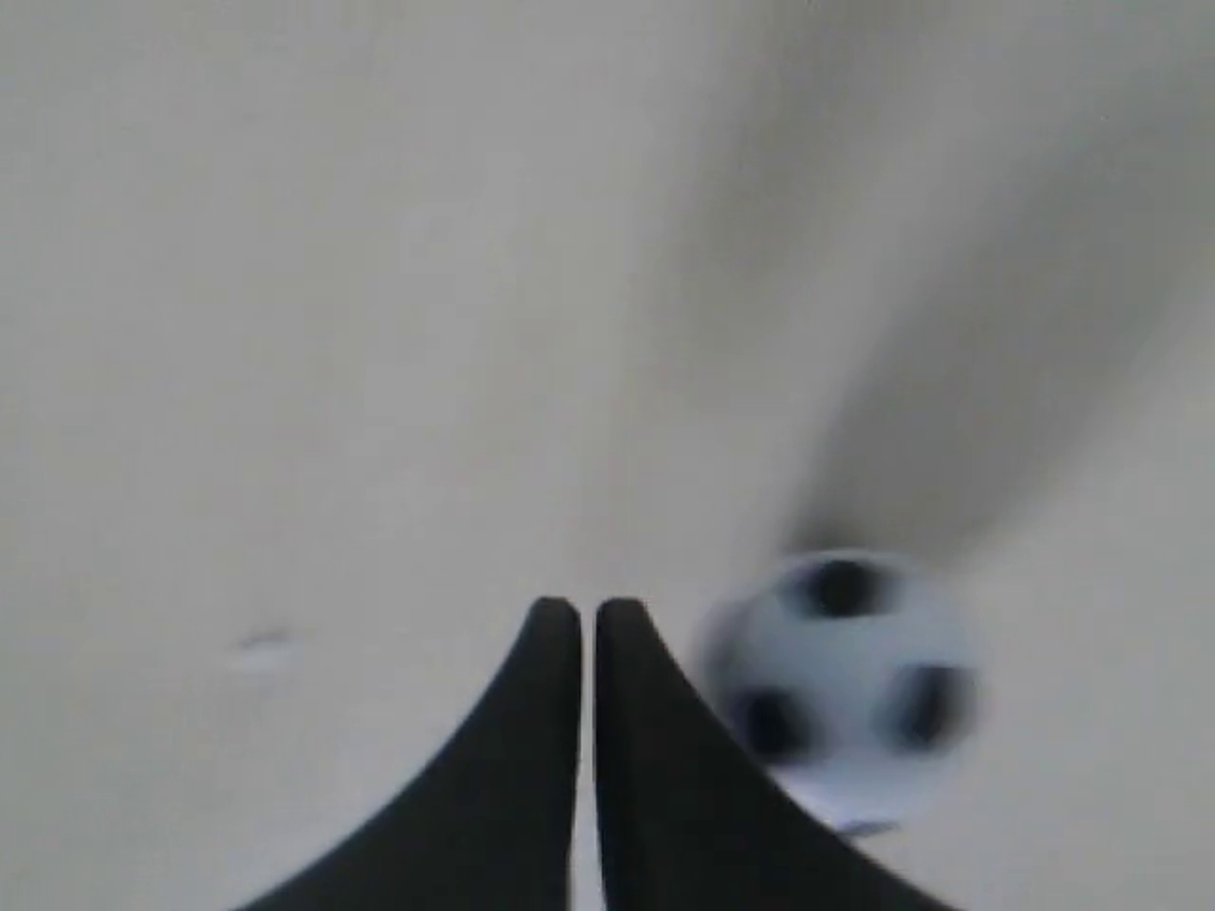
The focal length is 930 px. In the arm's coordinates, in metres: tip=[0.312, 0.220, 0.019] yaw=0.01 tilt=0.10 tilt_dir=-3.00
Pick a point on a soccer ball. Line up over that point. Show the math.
Soccer ball: at (838, 672)
Where the gripper would land: (612, 588)
Offset right in the image ≈ 0.026 m
Offset up in the image ≈ 0.010 m, ignoring height (the point only appears below the landing spot because of the viewpoint)
Image right, in the arm's axes = (cos(yaw), sin(yaw)) = (cos(0.01), sin(0.01)) = (1.000, 0.010)
Image up, in the arm's axes = (-sin(yaw), cos(yaw)) = (-0.010, 1.000)
Move = offset right * image right + offset up * image up = 0.026 * (1.000, 0.010) + 0.010 * (-0.010, 1.000) = (0.026, 0.010) m
Target = tip + move = (0.312, 0.220) + (0.026, 0.010) = (0.338, 0.230) m
Length of the move = sqrt(0.026^2 + 0.010^2) = 0.028 m
Lined up before the move (within 0.02 m)? 0.028 >= 0.02, so no
